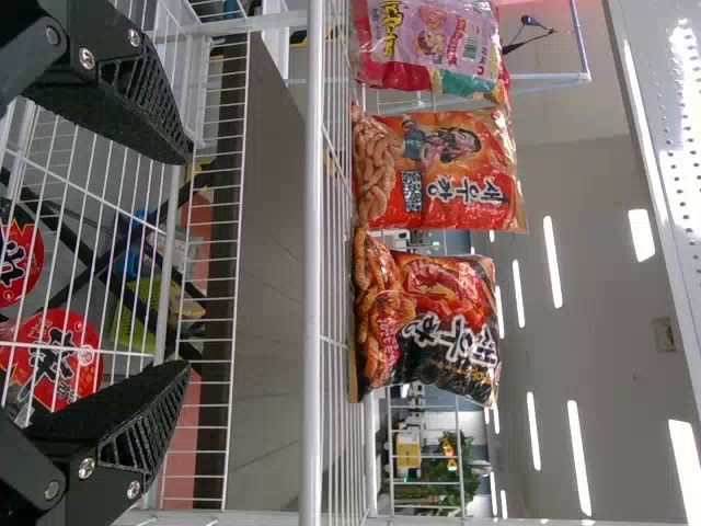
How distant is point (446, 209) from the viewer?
535mm

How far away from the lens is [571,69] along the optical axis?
1.642 meters

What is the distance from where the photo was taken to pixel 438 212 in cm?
53.5
